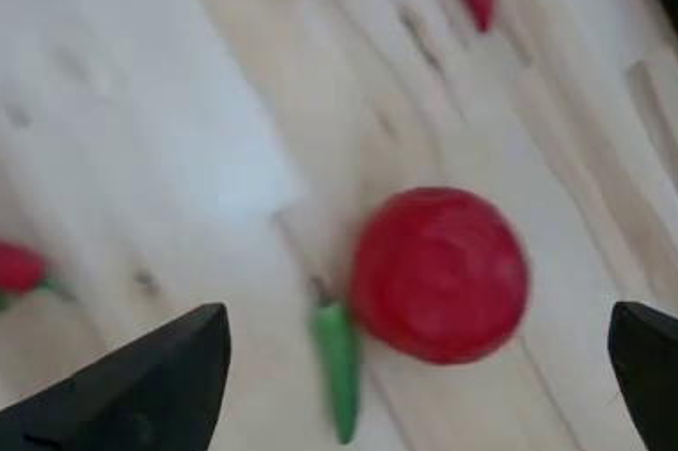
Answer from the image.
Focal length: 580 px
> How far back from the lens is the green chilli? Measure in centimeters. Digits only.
22.9
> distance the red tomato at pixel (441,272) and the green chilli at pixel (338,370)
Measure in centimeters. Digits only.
6.4
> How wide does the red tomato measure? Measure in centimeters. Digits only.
6.5
